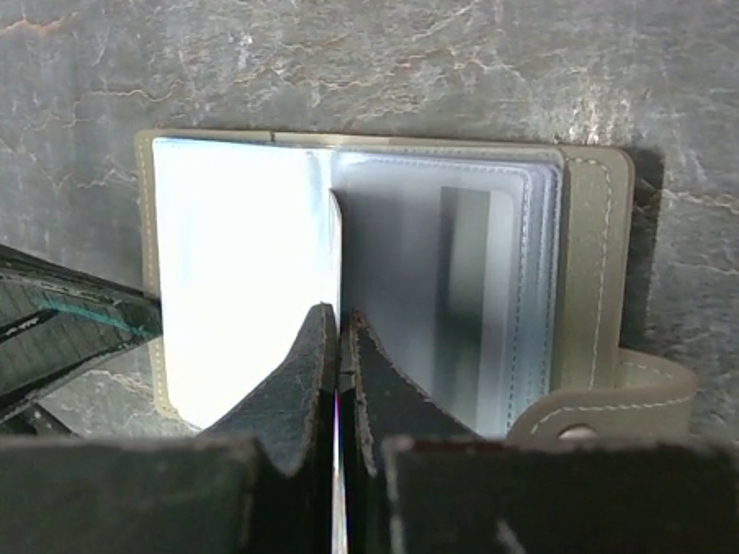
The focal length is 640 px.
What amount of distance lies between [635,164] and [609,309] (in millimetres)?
30

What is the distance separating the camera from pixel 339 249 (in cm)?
16.6

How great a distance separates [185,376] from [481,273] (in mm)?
118

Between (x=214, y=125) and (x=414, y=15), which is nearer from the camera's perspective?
(x=414, y=15)

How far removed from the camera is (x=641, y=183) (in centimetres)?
13.2

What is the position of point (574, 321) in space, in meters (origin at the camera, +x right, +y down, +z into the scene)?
(0.044, 0.009, 0.139)

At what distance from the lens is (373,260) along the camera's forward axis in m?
0.164

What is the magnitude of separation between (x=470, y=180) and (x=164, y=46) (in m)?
0.129

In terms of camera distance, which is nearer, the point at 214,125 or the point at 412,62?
the point at 412,62

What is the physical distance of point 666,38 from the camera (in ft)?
0.408

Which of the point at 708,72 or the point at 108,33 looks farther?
the point at 108,33

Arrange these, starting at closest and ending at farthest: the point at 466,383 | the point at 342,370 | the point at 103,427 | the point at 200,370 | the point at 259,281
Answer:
the point at 342,370, the point at 466,383, the point at 259,281, the point at 200,370, the point at 103,427

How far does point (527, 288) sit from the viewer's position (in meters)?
0.143

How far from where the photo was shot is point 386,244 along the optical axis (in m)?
0.161

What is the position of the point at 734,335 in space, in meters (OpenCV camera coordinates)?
(0.071, 0.011, 0.127)

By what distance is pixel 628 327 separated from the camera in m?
0.138

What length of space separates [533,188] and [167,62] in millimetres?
141

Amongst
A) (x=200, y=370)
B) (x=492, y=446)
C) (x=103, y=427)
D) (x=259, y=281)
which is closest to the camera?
(x=492, y=446)

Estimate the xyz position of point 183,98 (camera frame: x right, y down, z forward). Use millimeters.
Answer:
(-63, -61, 213)

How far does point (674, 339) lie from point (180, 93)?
0.167 meters

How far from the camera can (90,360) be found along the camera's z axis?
0.705 feet

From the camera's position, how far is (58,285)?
204mm

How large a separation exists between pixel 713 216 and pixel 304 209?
99mm
